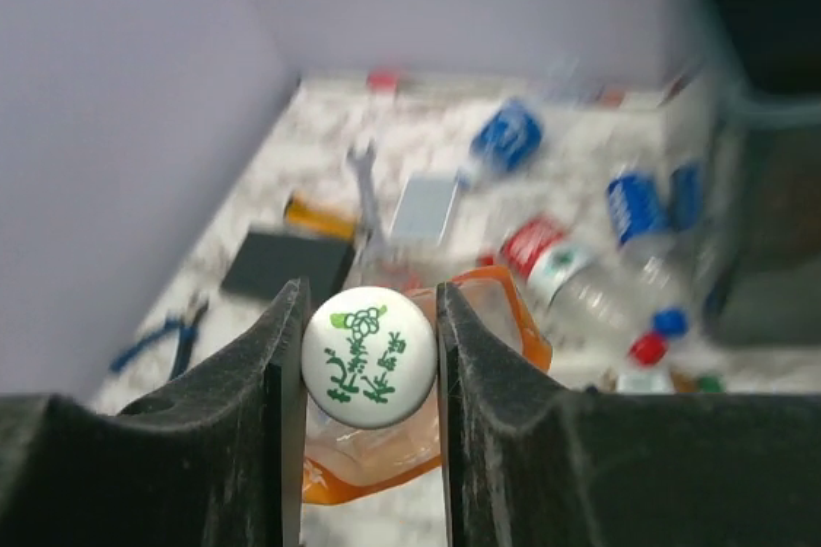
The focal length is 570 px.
Prompt: If this photo were rotated 180 degrees, would the blue label at (635, 203) end up right of centre?
Response: No

Prompt: Measuring x from the photo's centre, increasing to the right, is the red label at (540, 232)'s horizontal error positive or negative?
Response: Positive

